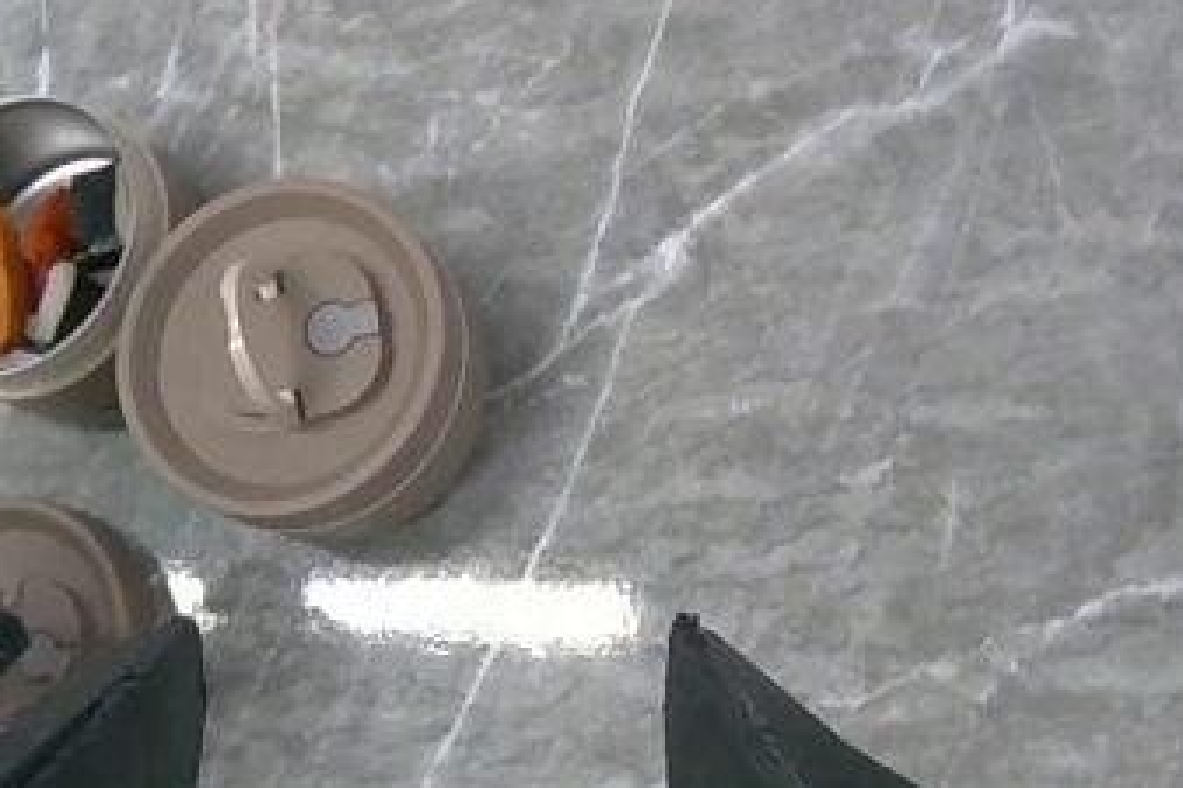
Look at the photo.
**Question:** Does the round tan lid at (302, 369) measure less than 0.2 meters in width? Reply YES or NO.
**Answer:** YES

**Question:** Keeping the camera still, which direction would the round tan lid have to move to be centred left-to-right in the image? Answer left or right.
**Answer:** right

